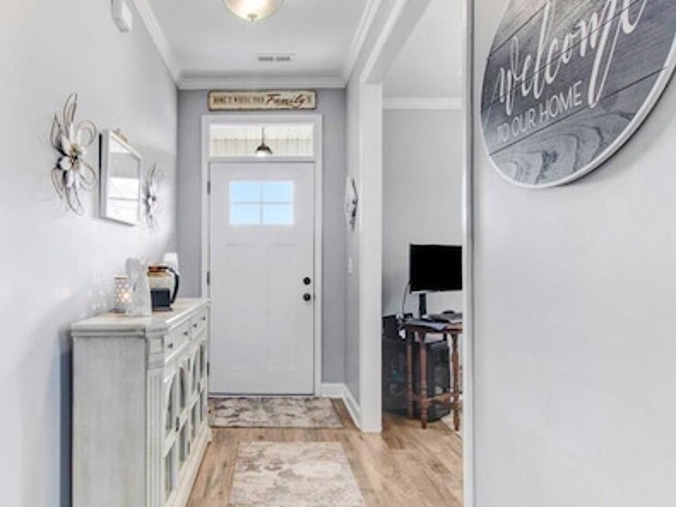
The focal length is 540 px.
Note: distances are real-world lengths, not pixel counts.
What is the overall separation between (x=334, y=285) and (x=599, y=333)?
356 centimetres

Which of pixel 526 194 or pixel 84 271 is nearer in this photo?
pixel 526 194

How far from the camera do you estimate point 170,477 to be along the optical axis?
7.34ft

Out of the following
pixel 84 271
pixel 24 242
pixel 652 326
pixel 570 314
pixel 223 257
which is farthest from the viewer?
pixel 223 257

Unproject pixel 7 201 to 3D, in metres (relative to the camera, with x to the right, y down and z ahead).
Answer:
(-0.97, -0.16, 1.48)

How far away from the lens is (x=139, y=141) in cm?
305

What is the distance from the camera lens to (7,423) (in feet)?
4.82

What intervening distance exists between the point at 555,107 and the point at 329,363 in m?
3.67

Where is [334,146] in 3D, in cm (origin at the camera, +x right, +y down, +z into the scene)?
(-5, -90, 470)

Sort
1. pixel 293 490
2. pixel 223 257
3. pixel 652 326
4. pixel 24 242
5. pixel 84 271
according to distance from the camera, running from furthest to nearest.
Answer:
pixel 223 257 → pixel 293 490 → pixel 84 271 → pixel 24 242 → pixel 652 326

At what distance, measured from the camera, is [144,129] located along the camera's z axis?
319 cm

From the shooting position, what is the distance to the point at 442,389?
13.7ft

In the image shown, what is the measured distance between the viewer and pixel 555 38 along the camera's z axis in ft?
4.14

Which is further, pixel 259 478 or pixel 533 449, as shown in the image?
pixel 259 478

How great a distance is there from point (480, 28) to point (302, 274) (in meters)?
3.12

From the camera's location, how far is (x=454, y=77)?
431 cm

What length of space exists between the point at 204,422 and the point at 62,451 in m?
1.43

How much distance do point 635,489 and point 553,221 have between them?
1.88 ft

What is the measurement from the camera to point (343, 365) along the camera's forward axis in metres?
4.64

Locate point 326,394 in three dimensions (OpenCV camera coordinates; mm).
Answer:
(-118, 1211, 4628)

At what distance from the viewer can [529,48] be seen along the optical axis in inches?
54.3

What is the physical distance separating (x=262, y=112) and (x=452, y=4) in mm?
1927

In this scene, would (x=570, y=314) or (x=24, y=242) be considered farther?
(x=24, y=242)
